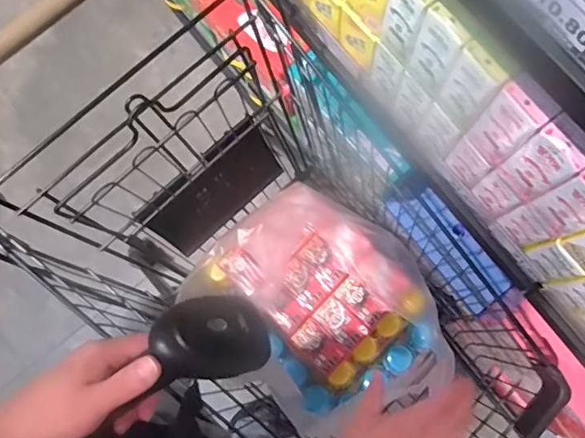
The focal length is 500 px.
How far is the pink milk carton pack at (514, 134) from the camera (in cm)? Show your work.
Edges: (474, 147), (543, 89)
Real span ≈ 8.9 cm
Apparent span = √((543 - 474)² + (147 - 89)²) = 90 px
Depth = focal length × real span / apparent span = 500 × 8.9 / 90 = 49.4 cm
